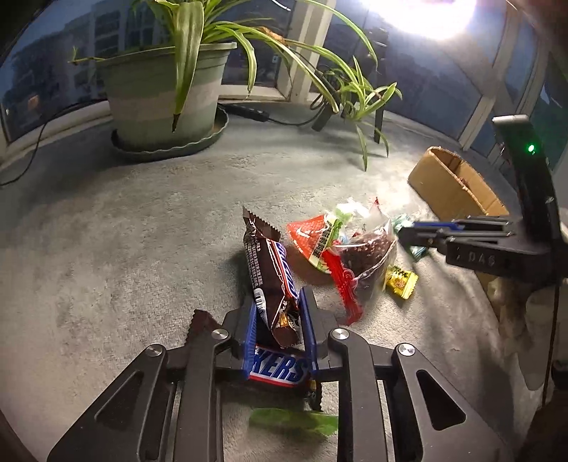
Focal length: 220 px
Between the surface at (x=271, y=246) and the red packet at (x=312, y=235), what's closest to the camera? surface at (x=271, y=246)
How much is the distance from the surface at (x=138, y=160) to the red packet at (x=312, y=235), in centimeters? 18.9
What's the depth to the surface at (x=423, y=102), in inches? 19.1
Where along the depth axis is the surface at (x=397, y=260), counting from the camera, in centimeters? 17.5
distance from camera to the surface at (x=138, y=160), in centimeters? 18.2
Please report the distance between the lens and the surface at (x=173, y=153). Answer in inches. 7.5
